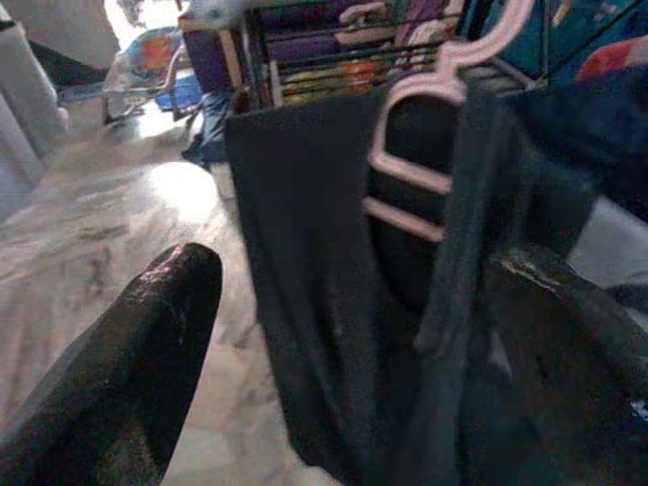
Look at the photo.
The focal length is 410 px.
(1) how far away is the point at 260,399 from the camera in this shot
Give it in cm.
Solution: roughly 90.4 centimetres
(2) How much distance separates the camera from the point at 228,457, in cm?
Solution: roughly 83.0 centimetres
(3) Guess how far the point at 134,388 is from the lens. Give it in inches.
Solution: roughly 2.4 inches
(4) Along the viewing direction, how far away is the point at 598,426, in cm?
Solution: roughly 6.5 centimetres
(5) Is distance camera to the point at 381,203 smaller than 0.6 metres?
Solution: yes
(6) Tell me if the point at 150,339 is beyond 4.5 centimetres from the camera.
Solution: yes
